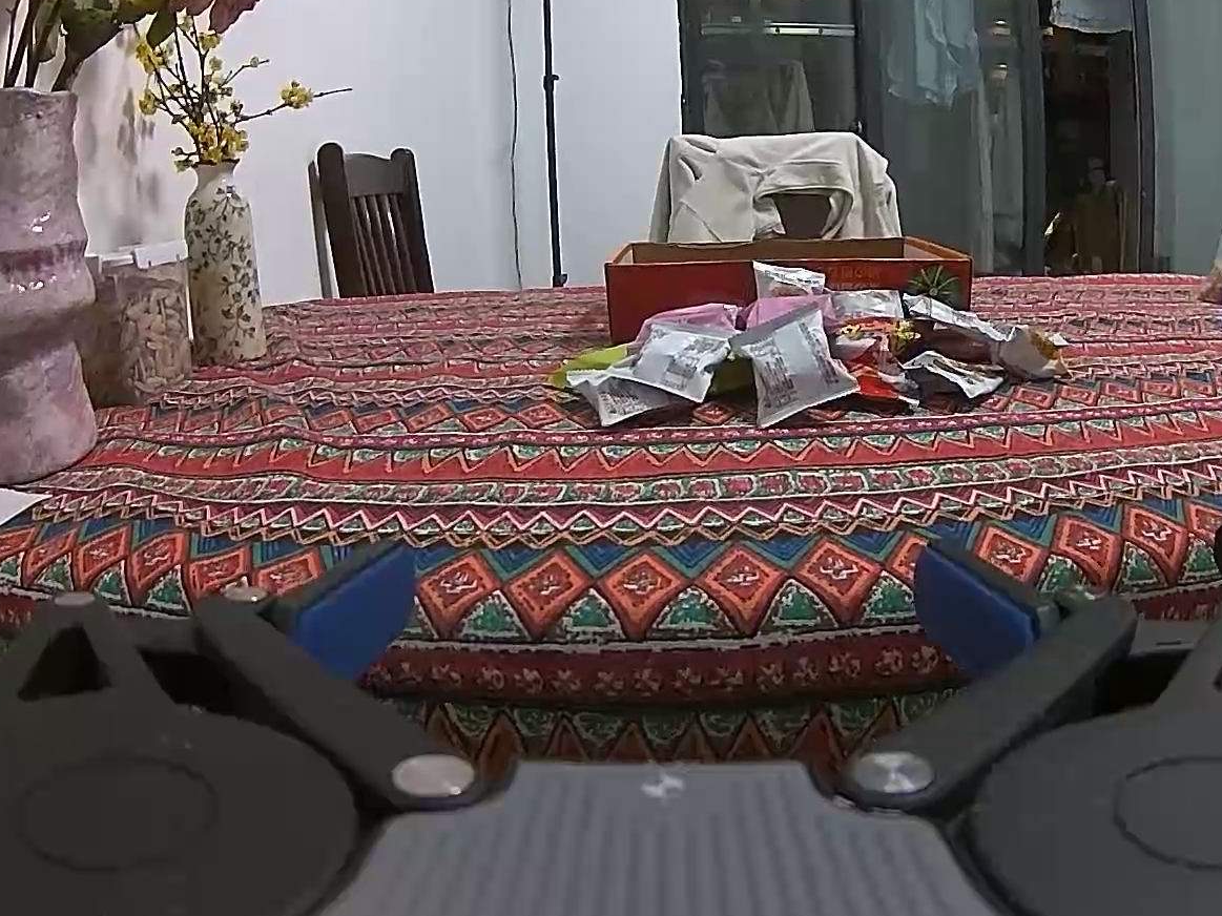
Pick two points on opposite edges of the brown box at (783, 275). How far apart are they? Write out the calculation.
Real span ≈ 32.3 cm
Opposite edges: (607, 294), (969, 257)
Span in pixels = √((969 - 607)² + (294 - 257)²) = 364 px
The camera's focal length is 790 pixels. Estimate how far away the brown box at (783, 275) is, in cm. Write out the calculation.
Distance from the camera = focal length · real span / span in pixels = 790 · 32.3 / 364 = 70.1 cm
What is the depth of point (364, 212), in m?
1.178
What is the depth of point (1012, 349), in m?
0.505
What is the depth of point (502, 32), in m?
2.009
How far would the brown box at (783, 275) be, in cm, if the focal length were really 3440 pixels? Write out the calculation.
Distance from the camera = focal length · real span / span in pixels = 3440 · 32.3 / 364 = 305.3 cm
